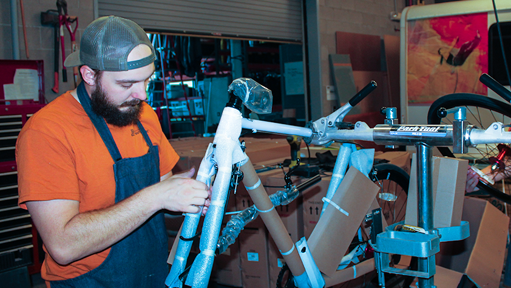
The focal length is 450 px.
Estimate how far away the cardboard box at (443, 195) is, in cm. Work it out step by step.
Edges: (444, 156), (435, 228)
Actual span: about 24.9 cm
Span in pixels = sqrt((444 - 435)^2 + (228 - 156)^2) = 73 px
Distance from the camera = focal length * actual span / span in pixels = 450 * 24.9 / 73 = 153.5 cm
